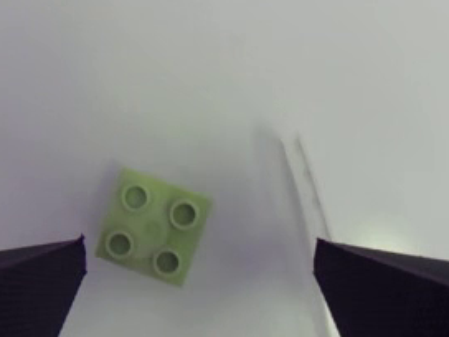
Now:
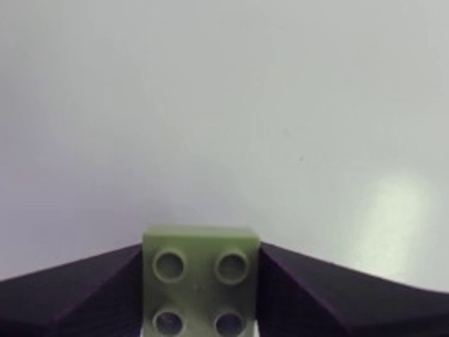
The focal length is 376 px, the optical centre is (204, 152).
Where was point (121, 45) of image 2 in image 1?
[85, 37]
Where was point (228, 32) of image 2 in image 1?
[209, 46]
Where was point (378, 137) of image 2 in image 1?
[361, 211]
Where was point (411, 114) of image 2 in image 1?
[408, 191]
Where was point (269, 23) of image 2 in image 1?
[261, 46]
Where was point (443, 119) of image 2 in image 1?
[444, 204]
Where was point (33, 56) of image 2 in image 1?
out of view
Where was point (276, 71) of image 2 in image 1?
[255, 105]
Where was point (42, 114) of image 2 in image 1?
out of view
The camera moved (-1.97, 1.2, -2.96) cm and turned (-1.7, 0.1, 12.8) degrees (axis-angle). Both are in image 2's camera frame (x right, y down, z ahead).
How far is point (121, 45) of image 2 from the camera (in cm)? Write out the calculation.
In image 1: (85, 37)
Lens distortion: too large to triangulate
Depth ≈ 17.6 cm
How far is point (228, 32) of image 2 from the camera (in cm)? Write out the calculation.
In image 1: (209, 46)
Lens distortion: too large to triangulate
Depth ≈ 17.5 cm
